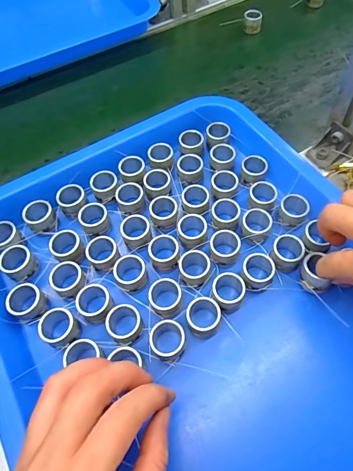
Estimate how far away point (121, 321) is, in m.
0.257
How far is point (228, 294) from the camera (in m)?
0.270
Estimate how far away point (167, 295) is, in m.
0.267
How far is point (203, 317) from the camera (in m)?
0.256
